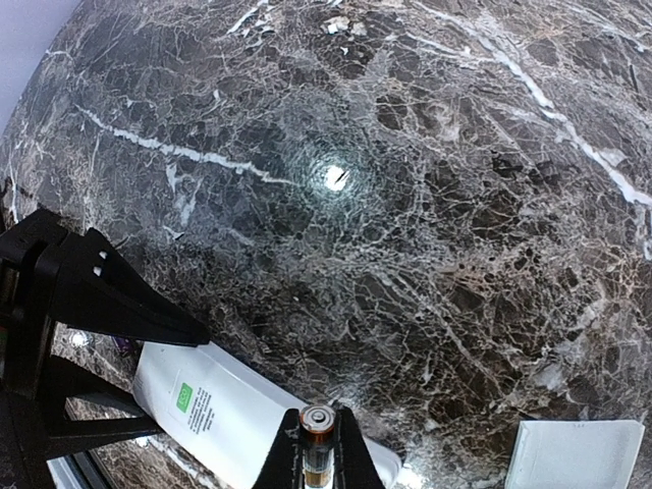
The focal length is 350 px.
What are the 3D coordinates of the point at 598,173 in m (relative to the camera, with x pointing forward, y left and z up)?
(0.111, -0.118, 0.030)

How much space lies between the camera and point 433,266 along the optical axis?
0.134m

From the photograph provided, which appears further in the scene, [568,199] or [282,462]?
[568,199]

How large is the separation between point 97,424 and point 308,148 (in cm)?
17.4

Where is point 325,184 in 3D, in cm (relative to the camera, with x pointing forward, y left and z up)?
(15.6, -0.4, 2.7)

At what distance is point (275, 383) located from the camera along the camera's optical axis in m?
0.151

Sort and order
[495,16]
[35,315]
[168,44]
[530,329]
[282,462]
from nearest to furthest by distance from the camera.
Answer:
[282,462]
[35,315]
[530,329]
[495,16]
[168,44]

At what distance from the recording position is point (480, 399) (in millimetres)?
118

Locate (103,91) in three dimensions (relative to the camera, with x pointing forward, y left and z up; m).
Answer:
(0.253, 0.191, 0.138)

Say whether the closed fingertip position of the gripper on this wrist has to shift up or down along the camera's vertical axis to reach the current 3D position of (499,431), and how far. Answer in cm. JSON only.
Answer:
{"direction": "down", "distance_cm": 2.2}

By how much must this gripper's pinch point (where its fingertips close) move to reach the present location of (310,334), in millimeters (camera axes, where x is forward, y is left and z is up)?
(55, 3, 13)

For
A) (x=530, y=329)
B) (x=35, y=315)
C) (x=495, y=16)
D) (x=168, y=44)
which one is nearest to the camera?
(x=35, y=315)

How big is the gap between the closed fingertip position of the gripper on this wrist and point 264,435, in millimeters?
51

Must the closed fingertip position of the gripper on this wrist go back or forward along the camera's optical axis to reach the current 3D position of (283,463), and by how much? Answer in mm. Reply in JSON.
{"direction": "back", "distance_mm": 28}

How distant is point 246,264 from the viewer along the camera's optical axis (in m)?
0.166

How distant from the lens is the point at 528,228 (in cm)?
12.1

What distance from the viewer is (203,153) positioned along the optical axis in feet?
0.617

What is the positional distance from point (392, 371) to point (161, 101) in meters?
0.221

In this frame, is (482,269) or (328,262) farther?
(328,262)

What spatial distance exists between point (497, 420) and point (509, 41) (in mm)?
171

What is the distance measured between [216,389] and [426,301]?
0.321 feet

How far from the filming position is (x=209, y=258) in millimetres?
175

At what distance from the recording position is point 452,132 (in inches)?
5.43

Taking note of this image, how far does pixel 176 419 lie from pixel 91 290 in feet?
0.269

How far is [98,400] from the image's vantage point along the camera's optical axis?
0.157 metres

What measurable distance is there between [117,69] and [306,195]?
0.776ft
